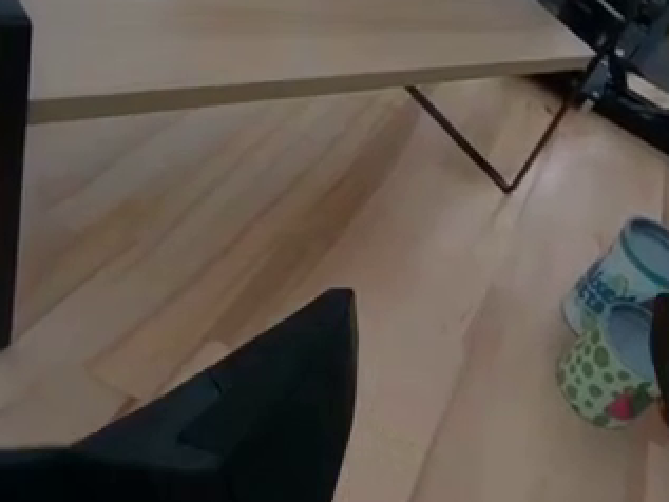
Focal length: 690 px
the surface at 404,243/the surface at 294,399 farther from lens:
the surface at 404,243
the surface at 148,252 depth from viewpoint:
421 mm
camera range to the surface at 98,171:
451 mm
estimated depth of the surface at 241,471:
64 mm
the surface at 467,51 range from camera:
407 mm
